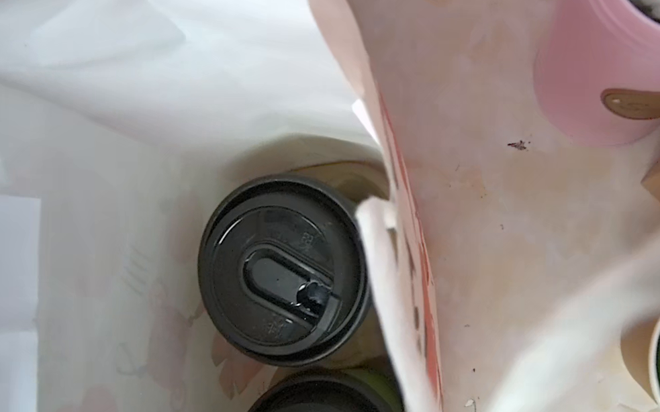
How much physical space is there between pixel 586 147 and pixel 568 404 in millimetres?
174

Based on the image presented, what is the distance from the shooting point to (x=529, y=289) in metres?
0.305

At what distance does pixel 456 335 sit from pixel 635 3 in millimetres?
226

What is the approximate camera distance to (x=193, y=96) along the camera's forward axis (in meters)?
0.187

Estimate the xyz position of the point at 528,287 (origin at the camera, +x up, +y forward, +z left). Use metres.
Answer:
(-0.055, 0.305, -0.144)

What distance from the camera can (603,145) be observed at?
0.294 m

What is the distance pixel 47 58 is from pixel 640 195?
1.101 ft

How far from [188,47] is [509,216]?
9.72 inches

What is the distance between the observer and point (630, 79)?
202 millimetres

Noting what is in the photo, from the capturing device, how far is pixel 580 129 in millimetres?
285

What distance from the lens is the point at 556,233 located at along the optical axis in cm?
30.4

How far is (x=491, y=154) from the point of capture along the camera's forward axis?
0.326 metres

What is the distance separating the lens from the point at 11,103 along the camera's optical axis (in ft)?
0.536

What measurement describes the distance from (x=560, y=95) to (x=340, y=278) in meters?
0.185

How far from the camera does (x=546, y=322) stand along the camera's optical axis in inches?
11.75

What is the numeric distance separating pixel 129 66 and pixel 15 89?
3.6 cm

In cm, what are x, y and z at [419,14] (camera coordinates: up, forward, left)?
(14.6, 35.9, -7.5)

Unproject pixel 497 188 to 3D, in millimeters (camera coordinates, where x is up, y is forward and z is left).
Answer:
(13, 321, -127)
